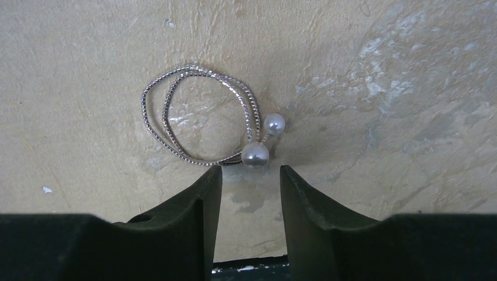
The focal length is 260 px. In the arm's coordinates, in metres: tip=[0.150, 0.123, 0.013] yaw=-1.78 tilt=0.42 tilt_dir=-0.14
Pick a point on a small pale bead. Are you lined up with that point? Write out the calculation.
Small pale bead: at (254, 151)
Where the gripper would land: (250, 170)
Offset right in the image ≈ 0.003 m
Offset up in the image ≈ 0.015 m
Image right, in the arm's axes = (cos(yaw), sin(yaw)) = (cos(-1.78), sin(-1.78)) = (-0.208, -0.978)
Image up, in the arm's axes = (-sin(yaw), cos(yaw)) = (0.978, -0.208)
Move = offset right · image right + offset up · image up = 0.003 · (-0.208, -0.978) + 0.015 · (0.978, -0.208) = (0.014, -0.006) m
New position = tip + move = (0.150, 0.123) + (0.014, -0.006) = (0.164, 0.117) m
Distance to move = √(0.014² + (-0.006)²) = 0.015 m
Lined up (within 0.02 m)? 0.015 < 0.02, so yes
